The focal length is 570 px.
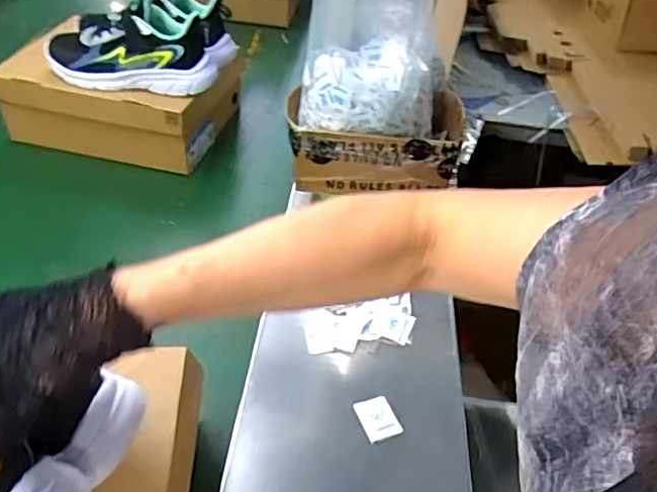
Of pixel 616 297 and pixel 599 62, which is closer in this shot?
pixel 616 297

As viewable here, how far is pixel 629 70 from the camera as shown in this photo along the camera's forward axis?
1.205m

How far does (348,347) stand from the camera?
669 millimetres

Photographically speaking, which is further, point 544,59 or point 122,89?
point 544,59

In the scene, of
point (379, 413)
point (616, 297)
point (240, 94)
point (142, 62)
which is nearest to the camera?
point (616, 297)

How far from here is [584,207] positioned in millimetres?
261

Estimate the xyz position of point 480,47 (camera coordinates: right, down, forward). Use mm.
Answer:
(375, -487, 1368)

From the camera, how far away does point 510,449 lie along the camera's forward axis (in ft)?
2.656

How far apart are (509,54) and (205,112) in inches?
28.86

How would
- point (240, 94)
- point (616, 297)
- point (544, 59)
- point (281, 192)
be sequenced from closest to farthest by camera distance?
1. point (616, 297)
2. point (281, 192)
3. point (240, 94)
4. point (544, 59)

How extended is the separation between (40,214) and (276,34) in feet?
2.515

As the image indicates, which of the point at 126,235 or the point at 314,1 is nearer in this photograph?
the point at 314,1

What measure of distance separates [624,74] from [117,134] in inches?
40.95

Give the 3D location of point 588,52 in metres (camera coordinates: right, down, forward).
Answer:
(0.575, -0.429, 1.218)

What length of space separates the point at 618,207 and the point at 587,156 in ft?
2.685

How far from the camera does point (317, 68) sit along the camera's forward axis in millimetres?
733

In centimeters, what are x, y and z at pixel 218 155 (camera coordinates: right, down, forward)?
(-18.9, -15.9, 99.6)

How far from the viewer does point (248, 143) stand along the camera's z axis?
106.3cm

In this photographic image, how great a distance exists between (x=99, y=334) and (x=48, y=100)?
714mm

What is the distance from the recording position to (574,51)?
1231 millimetres

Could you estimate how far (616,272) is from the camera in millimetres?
238

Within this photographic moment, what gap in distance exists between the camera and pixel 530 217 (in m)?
0.301

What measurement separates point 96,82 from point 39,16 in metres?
0.746
